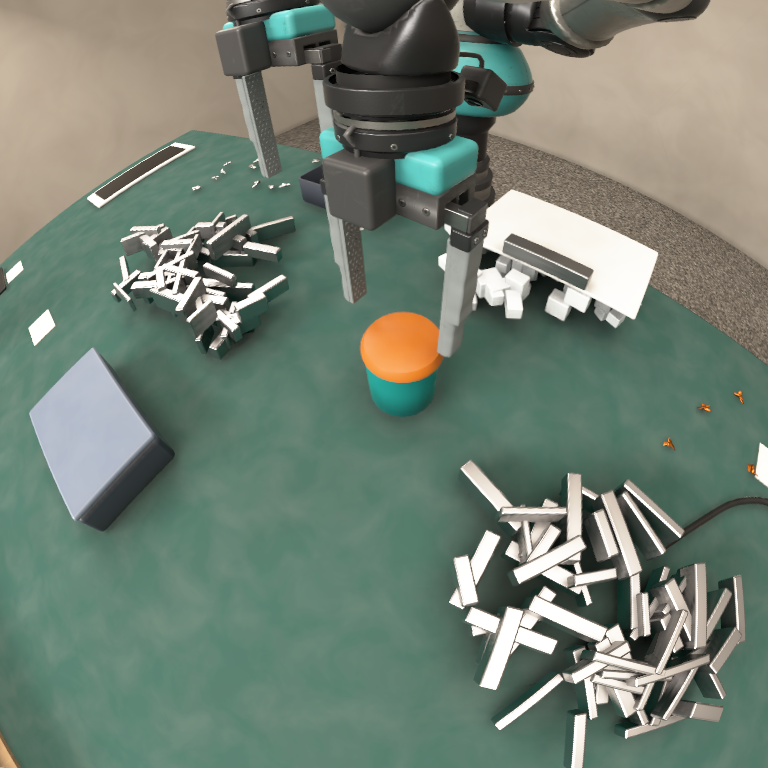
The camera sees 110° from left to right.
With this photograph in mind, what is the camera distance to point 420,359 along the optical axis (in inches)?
11.78

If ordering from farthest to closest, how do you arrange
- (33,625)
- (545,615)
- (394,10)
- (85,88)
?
(85,88) > (33,625) > (545,615) > (394,10)

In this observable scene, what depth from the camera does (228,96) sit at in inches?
81.84

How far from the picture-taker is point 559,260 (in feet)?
1.208

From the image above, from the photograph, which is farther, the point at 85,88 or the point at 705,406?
the point at 85,88

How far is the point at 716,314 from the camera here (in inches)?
55.31

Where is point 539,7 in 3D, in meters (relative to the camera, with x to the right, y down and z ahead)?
(0.215, -0.520, 0.343)

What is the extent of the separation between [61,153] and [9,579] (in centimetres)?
236.5

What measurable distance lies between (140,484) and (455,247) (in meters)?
0.347

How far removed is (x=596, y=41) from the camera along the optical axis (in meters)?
0.325

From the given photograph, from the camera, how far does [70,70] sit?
117.5cm

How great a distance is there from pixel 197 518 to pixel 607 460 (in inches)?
15.15

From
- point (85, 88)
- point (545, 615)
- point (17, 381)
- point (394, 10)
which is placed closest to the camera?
point (394, 10)

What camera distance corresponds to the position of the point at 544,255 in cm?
37.4

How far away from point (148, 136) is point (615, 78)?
283.5 centimetres

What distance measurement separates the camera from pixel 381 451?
1.156ft

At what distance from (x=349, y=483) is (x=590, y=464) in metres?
0.222

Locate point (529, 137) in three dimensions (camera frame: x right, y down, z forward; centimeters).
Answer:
(100.1, -169.7, 225.2)

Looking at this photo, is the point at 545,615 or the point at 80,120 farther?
the point at 80,120

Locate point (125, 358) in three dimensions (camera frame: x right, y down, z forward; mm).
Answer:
(-330, -33, 434)

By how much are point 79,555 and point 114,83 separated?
252.7 centimetres

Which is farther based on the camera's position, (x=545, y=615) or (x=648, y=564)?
(x=648, y=564)

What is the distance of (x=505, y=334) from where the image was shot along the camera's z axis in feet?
1.373
